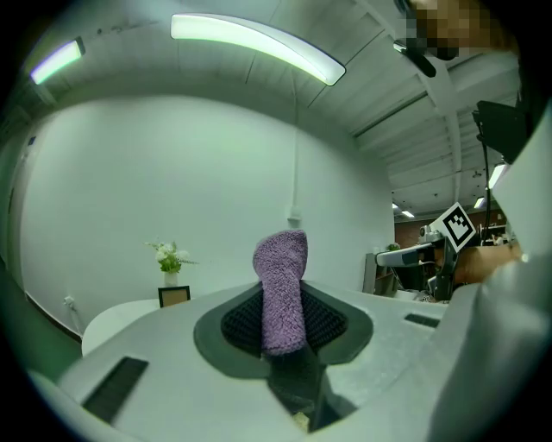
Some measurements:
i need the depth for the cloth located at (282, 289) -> 0.080 m.
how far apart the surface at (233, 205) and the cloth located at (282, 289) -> 0.753 m.
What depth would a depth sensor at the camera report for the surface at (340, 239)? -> 1.121 m.
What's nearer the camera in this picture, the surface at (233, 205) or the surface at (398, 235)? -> The surface at (233, 205).
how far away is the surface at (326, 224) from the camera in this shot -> 1.061 m.
